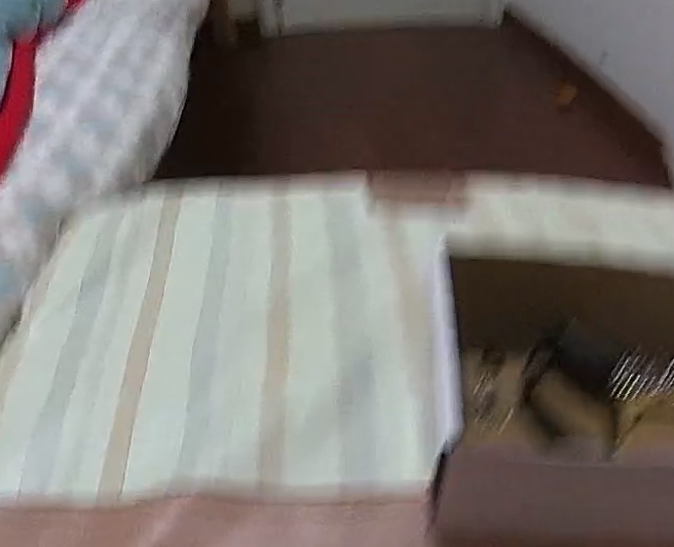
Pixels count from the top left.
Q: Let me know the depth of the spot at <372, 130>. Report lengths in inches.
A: Its depth is about 62.7 inches.
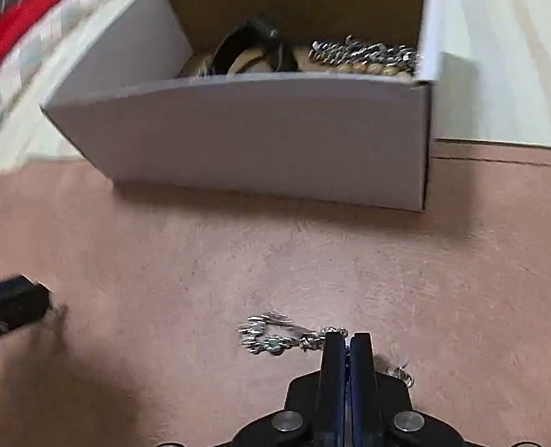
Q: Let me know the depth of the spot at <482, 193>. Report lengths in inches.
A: Its depth is about 5.9 inches.
